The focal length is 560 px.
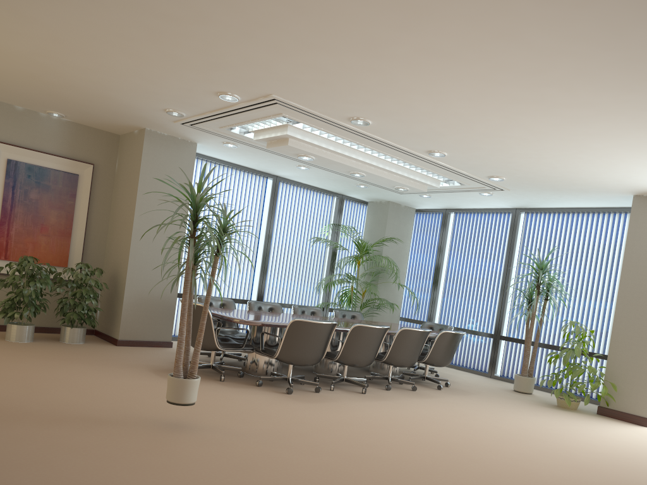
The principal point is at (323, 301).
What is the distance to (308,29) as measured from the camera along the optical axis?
3943 mm

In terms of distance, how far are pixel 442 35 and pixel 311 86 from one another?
1630mm

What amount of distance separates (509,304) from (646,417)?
3187 mm

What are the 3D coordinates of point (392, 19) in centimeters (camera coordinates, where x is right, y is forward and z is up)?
(45, 363, 184)

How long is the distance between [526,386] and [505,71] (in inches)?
223

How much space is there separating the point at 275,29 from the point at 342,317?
5883 mm

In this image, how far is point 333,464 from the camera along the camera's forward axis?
4.00m

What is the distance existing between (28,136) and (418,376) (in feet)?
20.9

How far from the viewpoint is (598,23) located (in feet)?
10.9

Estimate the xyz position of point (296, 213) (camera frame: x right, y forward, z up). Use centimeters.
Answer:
(-51, 1051, 166)

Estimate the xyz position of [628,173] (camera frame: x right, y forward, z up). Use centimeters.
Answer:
(359, 655, 150)

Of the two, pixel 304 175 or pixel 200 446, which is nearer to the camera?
pixel 200 446

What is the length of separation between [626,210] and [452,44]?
5.90 m

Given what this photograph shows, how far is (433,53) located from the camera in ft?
13.3

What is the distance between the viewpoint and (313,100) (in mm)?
5492

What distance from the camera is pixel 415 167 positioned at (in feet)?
25.6

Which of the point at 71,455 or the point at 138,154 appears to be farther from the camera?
the point at 138,154

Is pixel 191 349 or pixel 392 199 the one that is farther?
pixel 392 199

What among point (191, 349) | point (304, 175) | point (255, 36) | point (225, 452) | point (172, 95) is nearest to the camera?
point (225, 452)

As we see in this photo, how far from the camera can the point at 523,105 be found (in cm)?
482

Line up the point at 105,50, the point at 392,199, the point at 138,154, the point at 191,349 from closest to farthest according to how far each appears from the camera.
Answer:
1. the point at 105,50
2. the point at 138,154
3. the point at 191,349
4. the point at 392,199

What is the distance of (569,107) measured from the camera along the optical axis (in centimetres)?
473

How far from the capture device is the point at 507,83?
4.40 meters
